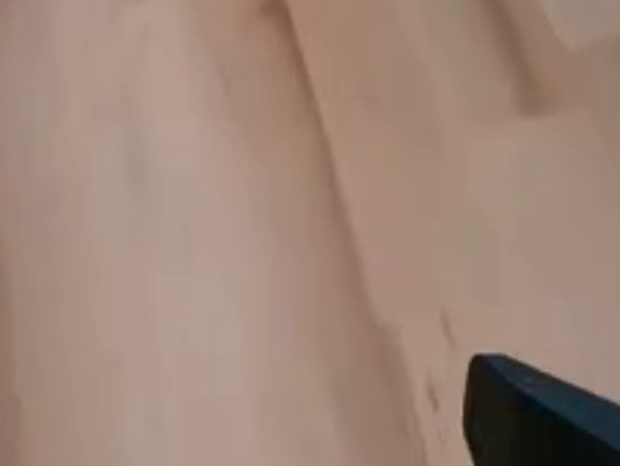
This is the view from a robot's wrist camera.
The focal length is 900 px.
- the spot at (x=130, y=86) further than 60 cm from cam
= no
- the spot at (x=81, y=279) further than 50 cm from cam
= no
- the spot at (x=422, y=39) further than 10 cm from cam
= yes
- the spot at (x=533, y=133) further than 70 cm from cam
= no
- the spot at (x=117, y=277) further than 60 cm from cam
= no
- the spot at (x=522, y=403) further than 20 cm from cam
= no
